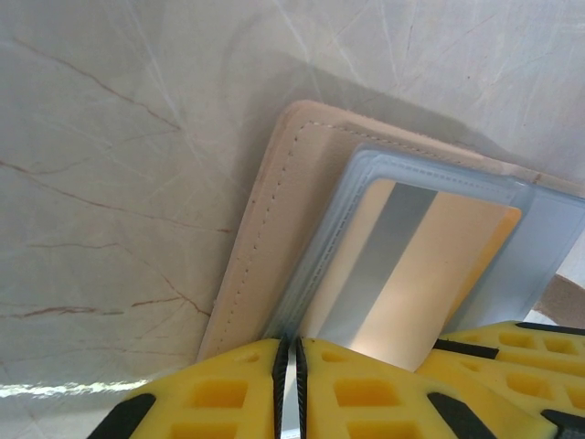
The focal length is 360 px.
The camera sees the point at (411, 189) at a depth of 8 cm.
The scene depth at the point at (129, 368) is 8 cm.
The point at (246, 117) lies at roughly 7 cm from the camera.
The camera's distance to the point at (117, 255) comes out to 7 cm.
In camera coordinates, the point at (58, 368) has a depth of 7 cm.
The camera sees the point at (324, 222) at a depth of 8 cm.
